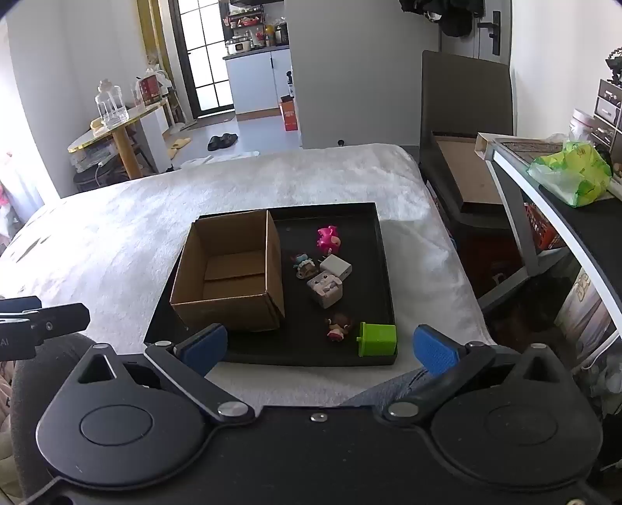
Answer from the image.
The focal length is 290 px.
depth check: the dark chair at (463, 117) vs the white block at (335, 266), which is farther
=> the dark chair
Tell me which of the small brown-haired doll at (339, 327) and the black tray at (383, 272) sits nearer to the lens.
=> the small brown-haired doll
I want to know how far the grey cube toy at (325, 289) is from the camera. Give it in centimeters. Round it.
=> 44 cm
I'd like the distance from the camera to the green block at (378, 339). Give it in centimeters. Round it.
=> 37 cm
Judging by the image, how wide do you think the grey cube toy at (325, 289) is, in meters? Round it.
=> 0.05 m
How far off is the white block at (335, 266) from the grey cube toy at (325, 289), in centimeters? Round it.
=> 7 cm
